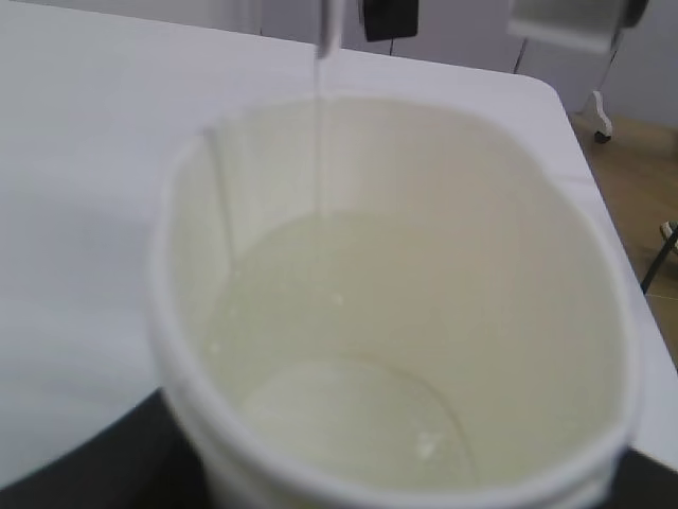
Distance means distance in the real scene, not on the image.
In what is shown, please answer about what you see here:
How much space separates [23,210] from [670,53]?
1951mm

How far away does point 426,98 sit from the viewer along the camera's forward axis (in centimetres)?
42.1

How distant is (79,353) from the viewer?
0.706 ft

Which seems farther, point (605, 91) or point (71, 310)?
point (605, 91)

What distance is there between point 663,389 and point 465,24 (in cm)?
152.0

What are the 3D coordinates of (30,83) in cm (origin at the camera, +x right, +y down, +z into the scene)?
(-22.1, -11.0, 37.7)

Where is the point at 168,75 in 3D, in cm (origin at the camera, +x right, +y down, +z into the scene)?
(-13.2, -12.5, 40.8)

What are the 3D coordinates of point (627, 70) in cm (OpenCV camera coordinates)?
(94.5, -54.5, 172.2)

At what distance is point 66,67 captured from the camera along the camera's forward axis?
401 mm

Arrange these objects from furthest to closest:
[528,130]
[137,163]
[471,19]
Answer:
[471,19] > [528,130] > [137,163]

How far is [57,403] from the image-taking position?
7.81 inches

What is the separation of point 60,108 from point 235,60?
0.482 ft

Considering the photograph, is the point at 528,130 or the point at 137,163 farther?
the point at 528,130

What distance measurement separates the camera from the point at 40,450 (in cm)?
18.4

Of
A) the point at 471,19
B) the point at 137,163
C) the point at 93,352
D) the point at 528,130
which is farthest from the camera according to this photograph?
the point at 471,19

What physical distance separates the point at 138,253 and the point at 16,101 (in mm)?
181

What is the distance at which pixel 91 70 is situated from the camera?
0.401 meters

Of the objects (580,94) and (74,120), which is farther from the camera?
(580,94)

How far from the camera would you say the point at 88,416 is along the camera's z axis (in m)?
0.195

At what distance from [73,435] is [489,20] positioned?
64.16 inches

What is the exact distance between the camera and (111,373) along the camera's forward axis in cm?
21.0

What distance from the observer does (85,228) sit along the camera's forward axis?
271 mm

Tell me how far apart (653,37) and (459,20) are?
63.8cm
